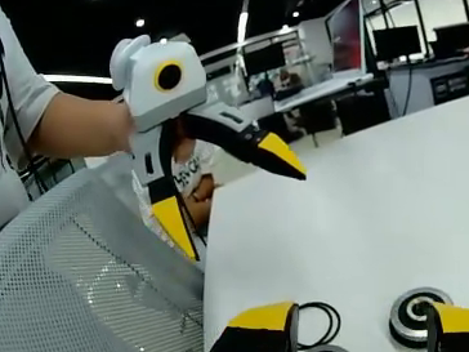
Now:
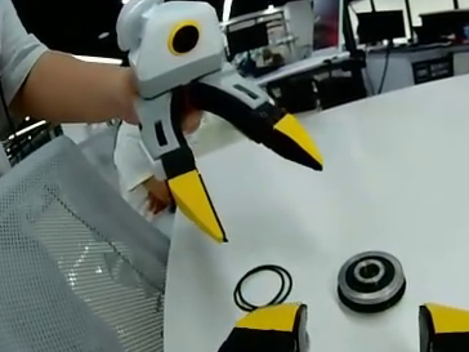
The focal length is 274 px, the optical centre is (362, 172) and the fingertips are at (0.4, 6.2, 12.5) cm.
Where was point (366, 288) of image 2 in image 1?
[418, 324]
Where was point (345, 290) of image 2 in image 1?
[398, 327]
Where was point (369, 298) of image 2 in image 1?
[422, 336]
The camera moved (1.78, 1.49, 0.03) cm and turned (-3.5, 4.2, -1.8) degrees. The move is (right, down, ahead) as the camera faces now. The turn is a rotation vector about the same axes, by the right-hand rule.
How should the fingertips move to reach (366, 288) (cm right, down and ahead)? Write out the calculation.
Same point in image 1: (418, 324)
Lens distortion: too large to triangulate
Depth: about 15.3 cm
Right of the camera: about 0.2 cm
Down from the camera: about 6.9 cm
From the fingertips = (right, down, depth) - fingertips = (0.2, 6.9, 15.3) - (0.4, 6.2, 12.5) = (-0.2, 0.7, 2.8) cm
Between the fingers? no
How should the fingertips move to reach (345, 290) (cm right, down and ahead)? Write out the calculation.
Same point in image 1: (398, 327)
Lens distortion: too large to triangulate
Depth: about 15.5 cm
Right of the camera: about -1.0 cm
Down from the camera: about 7.2 cm
From the fingertips = (right, down, depth) - fingertips = (-1.0, 7.2, 15.5) - (0.4, 6.2, 12.5) = (-1.4, 1.0, 3.0) cm
Between the fingers? no
